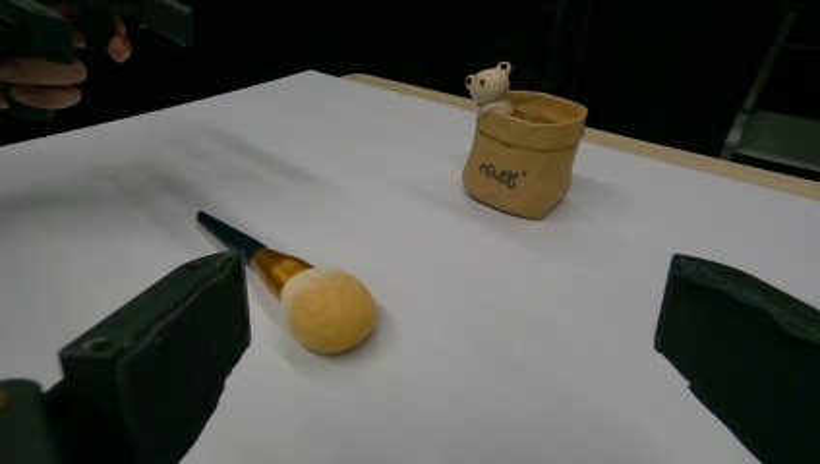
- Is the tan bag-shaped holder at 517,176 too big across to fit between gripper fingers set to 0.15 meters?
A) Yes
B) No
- B
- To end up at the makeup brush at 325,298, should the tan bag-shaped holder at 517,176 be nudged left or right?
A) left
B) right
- A
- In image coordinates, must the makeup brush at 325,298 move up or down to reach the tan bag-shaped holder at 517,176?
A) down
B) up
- B
